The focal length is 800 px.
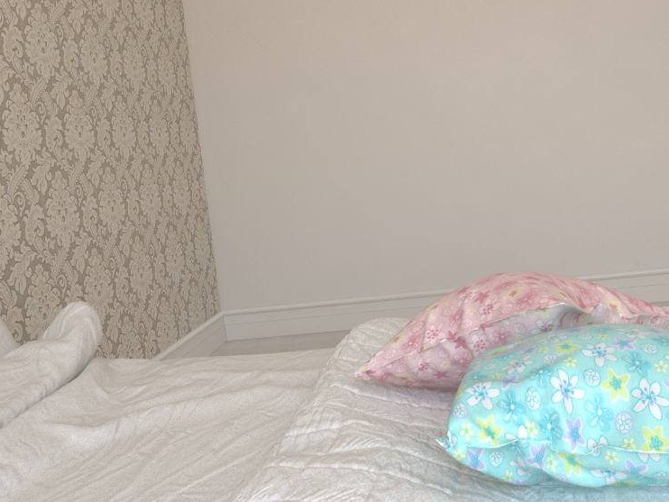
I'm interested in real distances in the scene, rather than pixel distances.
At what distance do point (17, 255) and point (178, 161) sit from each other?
4.70 ft

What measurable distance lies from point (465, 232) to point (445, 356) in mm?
2822

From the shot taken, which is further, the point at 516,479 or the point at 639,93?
the point at 639,93

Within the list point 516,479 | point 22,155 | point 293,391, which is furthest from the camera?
point 22,155

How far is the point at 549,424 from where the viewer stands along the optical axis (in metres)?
0.84

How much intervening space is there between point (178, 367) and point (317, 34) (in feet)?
8.63

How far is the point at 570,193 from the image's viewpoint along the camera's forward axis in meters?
3.81

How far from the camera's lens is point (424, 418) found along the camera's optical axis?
113cm

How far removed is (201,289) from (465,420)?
3.20 meters

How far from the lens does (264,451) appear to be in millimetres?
1162

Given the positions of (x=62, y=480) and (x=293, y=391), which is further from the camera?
(x=293, y=391)

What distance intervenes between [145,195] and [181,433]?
7.28 ft

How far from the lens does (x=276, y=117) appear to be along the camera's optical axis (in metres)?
4.01

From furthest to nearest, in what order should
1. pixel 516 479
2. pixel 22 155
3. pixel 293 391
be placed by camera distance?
pixel 22 155
pixel 293 391
pixel 516 479

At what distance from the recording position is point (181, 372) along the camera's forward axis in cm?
160

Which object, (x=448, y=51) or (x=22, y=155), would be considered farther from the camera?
(x=448, y=51)

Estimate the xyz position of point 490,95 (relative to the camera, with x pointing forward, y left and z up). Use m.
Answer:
(3.81, -0.76, 0.75)

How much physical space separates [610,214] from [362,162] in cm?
121

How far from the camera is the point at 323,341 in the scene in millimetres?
3918

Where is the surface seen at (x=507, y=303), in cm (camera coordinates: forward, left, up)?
(108, -23, -7)

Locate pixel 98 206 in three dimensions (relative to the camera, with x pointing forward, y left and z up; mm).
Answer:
(2951, 874, 164)

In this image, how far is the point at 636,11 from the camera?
3.64 metres

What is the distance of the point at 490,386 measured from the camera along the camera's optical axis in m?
0.87
